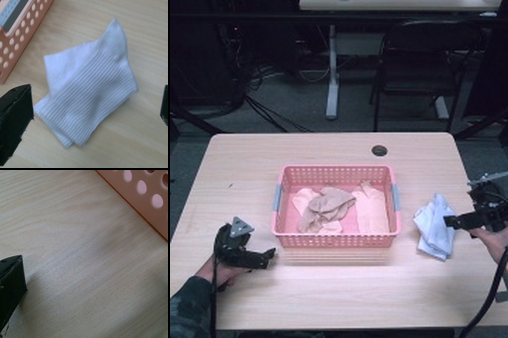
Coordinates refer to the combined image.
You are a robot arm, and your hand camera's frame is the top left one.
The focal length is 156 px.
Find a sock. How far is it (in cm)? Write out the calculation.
Location: (89, 93)
Edges: (37, 114), (129, 65)
Span in the image = sqrt((129 - 37)**2 + (114 - 65)**2) = 104 px
True span ~ 13.7 cm
Distance from the camera = focal length * true span / span in the image = 156 * 13.7 / 104 = 20.5 cm
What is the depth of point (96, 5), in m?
0.26
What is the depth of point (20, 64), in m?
0.24
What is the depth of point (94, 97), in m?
0.21
